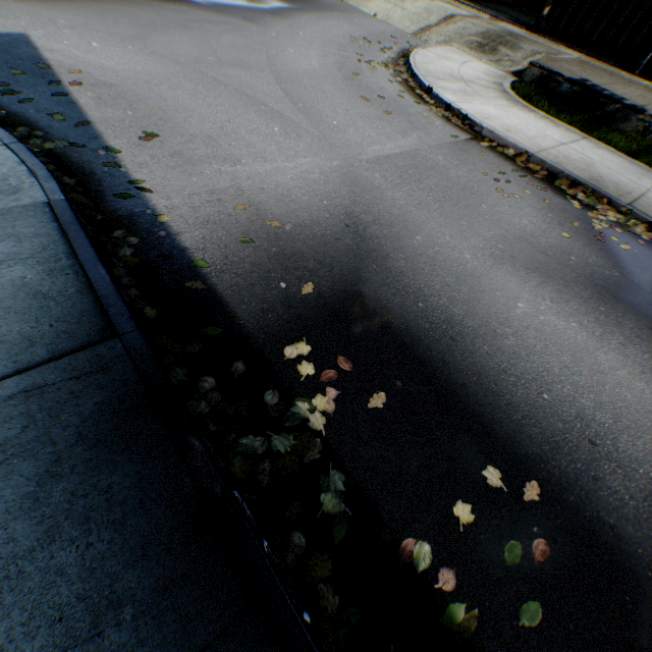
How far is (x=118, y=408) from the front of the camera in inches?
80.6

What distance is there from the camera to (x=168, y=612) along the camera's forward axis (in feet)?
5.05

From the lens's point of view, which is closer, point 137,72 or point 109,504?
point 109,504

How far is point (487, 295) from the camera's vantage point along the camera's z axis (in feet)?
12.4

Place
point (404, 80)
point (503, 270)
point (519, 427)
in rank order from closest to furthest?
point (519, 427), point (503, 270), point (404, 80)

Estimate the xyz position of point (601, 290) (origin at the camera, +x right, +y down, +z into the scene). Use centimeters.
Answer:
(364, -46, 430)

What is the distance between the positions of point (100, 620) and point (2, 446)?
1.07 metres

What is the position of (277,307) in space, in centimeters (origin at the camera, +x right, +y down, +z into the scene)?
(-45, -18, 305)

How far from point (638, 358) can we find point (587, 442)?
160cm

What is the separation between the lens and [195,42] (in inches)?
278

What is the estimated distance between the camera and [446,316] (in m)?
3.43

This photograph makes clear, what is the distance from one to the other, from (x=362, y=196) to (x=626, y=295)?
12.4 ft

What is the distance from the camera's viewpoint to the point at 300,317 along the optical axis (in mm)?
3031

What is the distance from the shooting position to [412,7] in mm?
13266

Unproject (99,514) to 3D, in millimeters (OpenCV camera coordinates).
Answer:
(-1188, 991, 1709)

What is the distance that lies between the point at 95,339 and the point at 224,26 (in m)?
9.66

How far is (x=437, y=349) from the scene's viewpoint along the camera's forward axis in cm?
312

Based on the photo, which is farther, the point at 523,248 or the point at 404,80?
the point at 404,80

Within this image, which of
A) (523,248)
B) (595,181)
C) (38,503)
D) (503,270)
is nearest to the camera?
(38,503)

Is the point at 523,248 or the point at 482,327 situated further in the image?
the point at 523,248

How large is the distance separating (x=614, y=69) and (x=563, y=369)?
16.2 meters

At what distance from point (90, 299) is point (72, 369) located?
2.01 feet

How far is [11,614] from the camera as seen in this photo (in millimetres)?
1439
